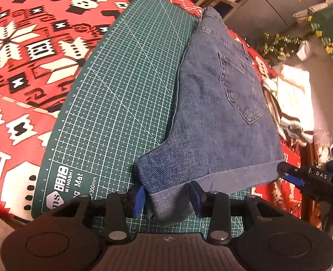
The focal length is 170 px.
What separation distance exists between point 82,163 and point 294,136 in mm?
485

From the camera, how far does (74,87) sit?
16.5 centimetres

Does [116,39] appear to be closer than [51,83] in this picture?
No

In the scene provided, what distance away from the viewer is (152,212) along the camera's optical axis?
0.510 feet

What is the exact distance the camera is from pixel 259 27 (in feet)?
4.37

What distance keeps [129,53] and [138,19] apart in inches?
3.65

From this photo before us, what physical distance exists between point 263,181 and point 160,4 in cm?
41.0

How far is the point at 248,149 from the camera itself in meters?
0.25

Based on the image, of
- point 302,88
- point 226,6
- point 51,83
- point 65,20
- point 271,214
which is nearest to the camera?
point 271,214

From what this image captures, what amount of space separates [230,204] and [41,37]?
0.28m

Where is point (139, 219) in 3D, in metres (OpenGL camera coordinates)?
(-0.029, -0.086, -0.160)

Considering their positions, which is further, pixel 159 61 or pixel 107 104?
pixel 159 61

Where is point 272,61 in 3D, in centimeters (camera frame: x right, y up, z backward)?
(104.4, 75.0, -135.6)

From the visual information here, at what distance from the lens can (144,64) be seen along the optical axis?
0.729 feet

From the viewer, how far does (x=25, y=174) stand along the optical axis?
0.386 feet

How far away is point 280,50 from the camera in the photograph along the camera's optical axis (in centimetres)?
119.9

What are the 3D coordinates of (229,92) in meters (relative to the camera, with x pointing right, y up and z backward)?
(0.103, 0.072, -0.265)

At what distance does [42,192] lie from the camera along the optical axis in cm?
12.2

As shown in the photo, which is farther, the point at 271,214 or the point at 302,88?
the point at 302,88

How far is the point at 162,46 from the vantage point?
9.91 inches

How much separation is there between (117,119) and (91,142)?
3.9 cm

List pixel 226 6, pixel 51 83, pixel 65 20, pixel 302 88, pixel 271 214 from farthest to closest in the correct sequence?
1. pixel 226 6
2. pixel 302 88
3. pixel 65 20
4. pixel 51 83
5. pixel 271 214

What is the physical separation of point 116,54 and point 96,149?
5.04 inches
